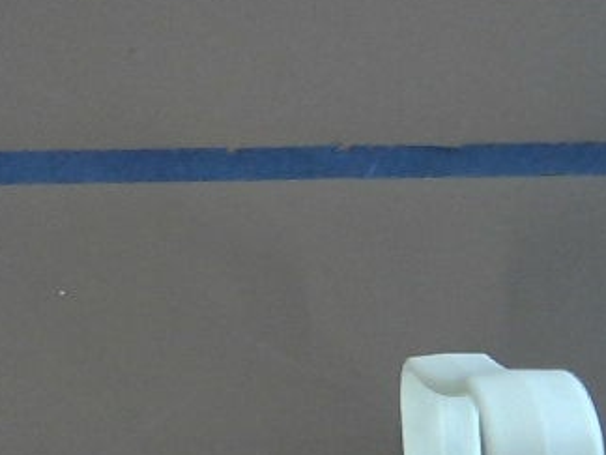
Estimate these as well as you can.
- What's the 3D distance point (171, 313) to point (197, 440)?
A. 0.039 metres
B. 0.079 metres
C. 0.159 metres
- A
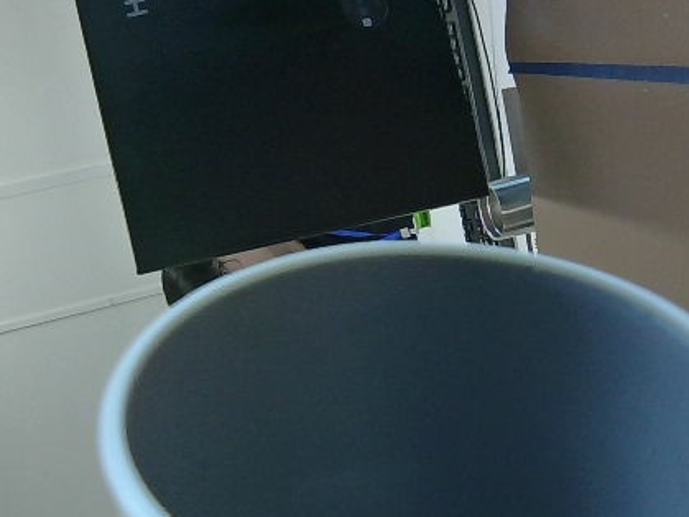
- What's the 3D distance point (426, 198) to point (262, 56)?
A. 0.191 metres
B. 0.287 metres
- A
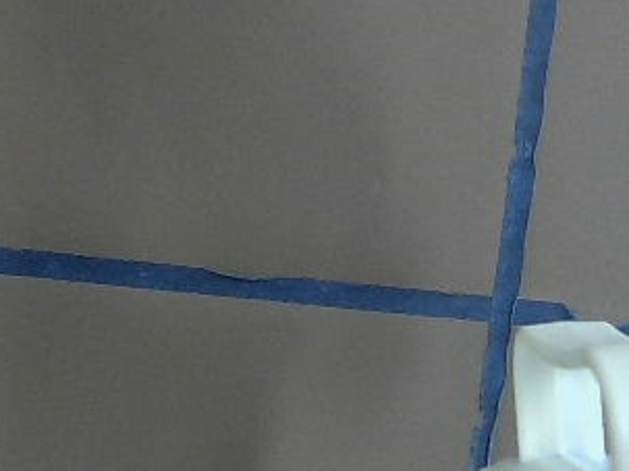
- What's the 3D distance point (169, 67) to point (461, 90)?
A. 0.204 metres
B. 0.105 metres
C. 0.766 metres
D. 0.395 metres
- B
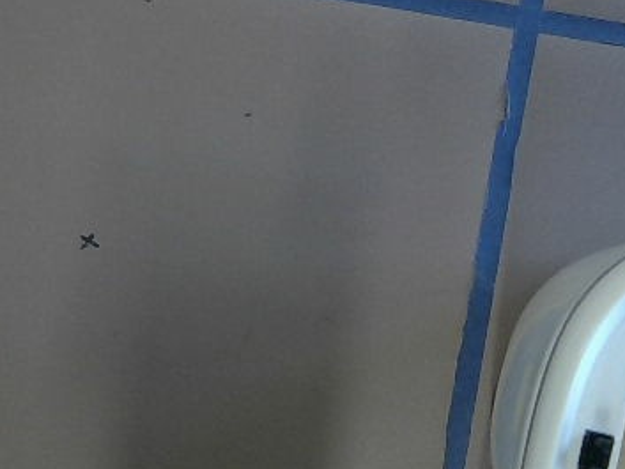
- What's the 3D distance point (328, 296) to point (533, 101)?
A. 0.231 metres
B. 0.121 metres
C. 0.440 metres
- B
